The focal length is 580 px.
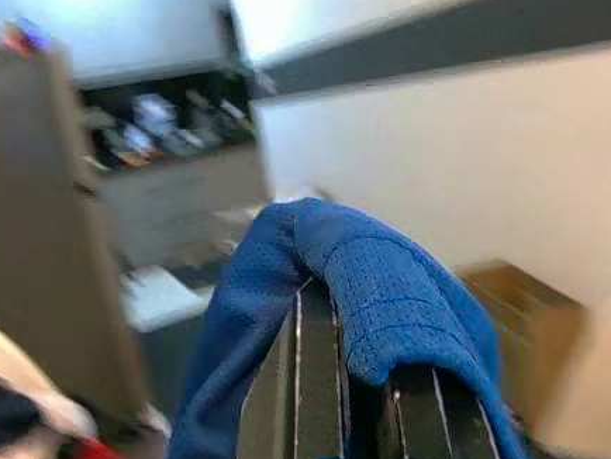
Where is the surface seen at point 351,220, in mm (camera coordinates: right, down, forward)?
(9, -2, 110)

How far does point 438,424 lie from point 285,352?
2.2cm

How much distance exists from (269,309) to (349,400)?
0.054m

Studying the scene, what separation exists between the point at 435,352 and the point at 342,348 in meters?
0.012

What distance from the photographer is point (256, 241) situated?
0.142 metres

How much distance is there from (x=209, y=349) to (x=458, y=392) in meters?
0.080

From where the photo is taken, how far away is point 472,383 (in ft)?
0.249

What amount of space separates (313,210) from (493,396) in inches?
2.40

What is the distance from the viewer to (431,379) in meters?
0.075

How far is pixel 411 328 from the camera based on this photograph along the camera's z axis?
79 mm

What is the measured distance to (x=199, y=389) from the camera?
5.41 inches

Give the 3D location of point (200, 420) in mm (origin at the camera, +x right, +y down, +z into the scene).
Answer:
(-23, 42, 127)

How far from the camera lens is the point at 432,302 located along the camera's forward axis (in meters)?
0.086

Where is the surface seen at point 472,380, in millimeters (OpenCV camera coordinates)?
(22, 20, 76)

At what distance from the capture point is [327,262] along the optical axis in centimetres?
9.7

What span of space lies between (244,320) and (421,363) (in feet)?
0.210

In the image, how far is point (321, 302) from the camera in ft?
0.292

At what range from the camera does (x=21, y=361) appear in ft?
3.491
